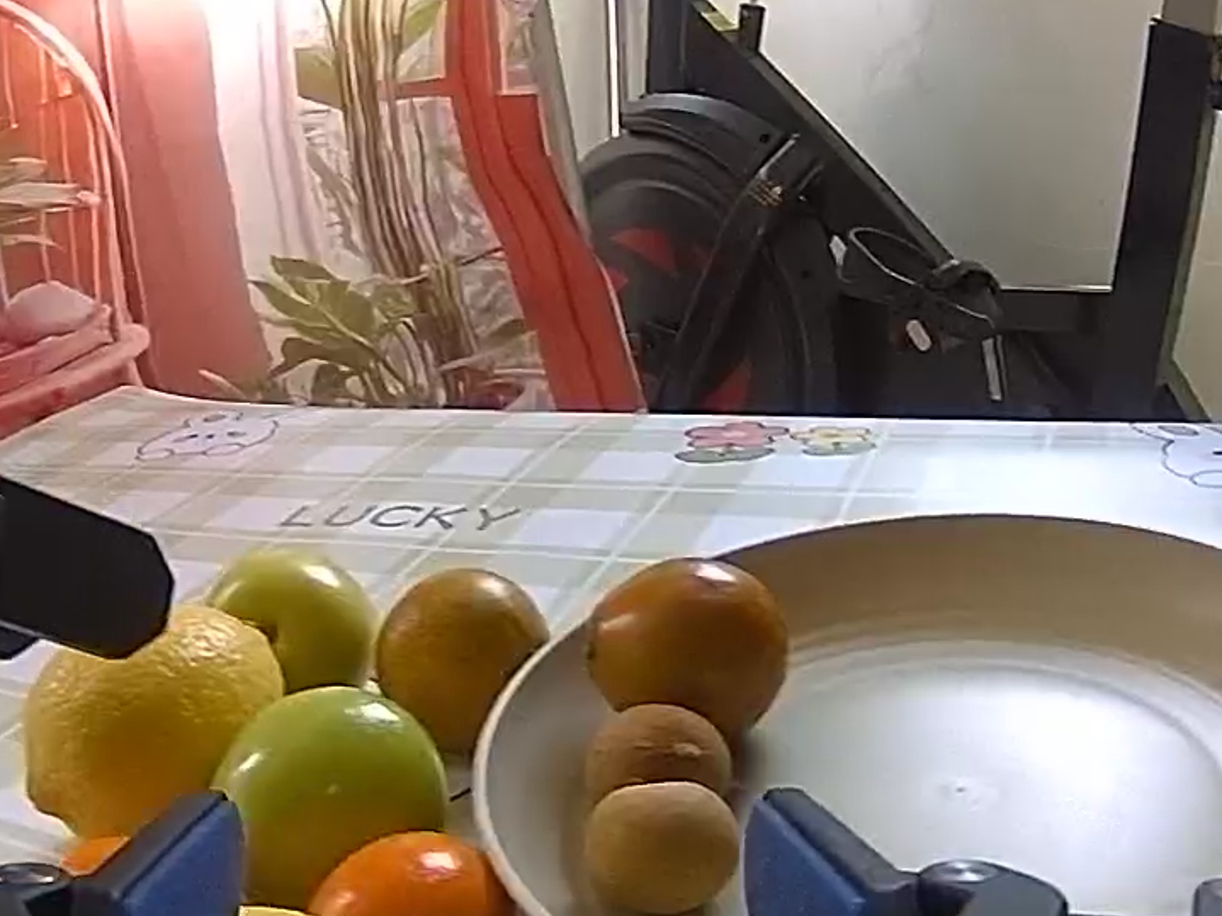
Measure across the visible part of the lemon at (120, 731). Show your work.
Real size ≈ 5.9 cm
Edge pixels: (25, 770), (278, 669)
Size in pixels = √((278 − 25)² + (770 − 669)²) = 272 px
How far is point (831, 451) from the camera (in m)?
0.46
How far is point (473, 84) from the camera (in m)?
1.26
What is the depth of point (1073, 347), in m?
1.01
